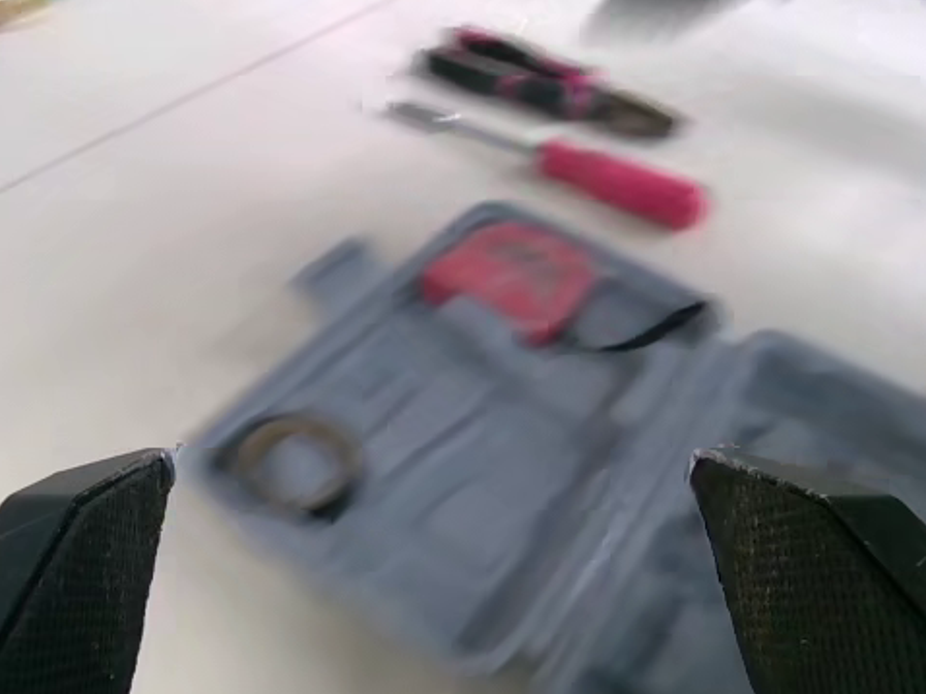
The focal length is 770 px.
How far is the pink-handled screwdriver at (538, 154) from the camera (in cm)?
41.6
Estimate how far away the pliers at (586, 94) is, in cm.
46.3
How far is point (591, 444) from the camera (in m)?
0.277
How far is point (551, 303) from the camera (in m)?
0.307
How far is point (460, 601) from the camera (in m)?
0.232
